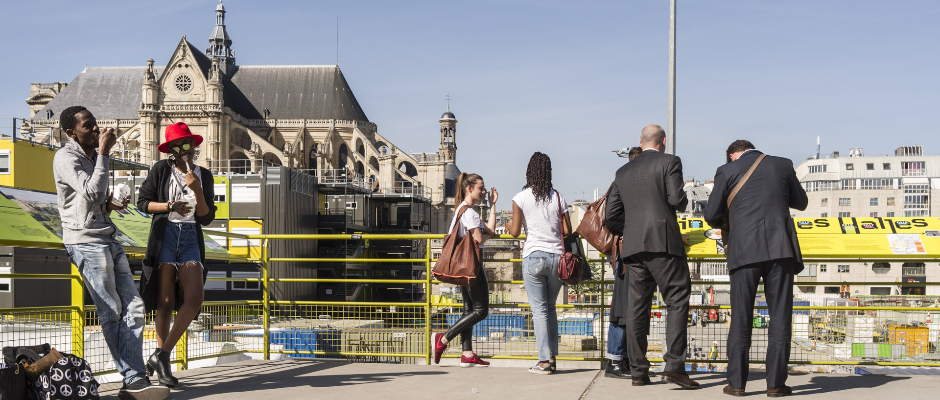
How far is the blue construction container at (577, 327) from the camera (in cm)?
703.5
